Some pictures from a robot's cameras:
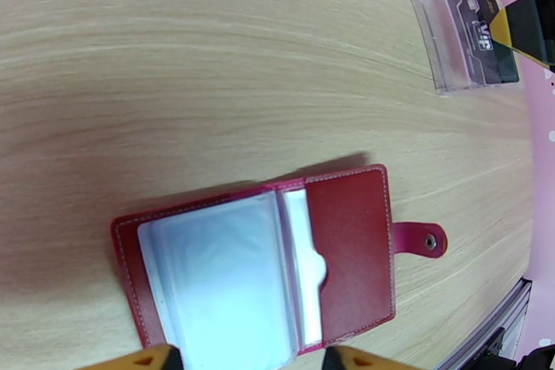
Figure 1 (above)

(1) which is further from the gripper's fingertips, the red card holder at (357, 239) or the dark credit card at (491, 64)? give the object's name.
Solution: the dark credit card
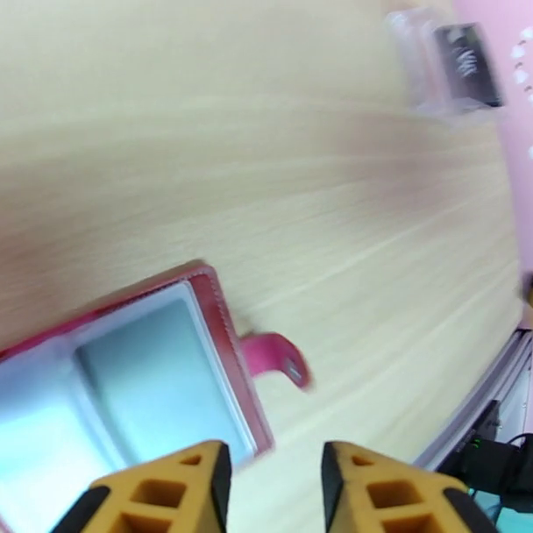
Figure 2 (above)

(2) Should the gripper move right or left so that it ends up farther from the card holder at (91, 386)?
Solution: right
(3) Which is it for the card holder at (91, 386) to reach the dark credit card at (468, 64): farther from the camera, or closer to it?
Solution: farther
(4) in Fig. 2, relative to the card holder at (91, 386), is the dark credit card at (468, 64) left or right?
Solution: right
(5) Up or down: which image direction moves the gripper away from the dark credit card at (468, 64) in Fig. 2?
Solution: down
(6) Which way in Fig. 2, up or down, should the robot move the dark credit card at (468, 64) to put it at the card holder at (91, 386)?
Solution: down
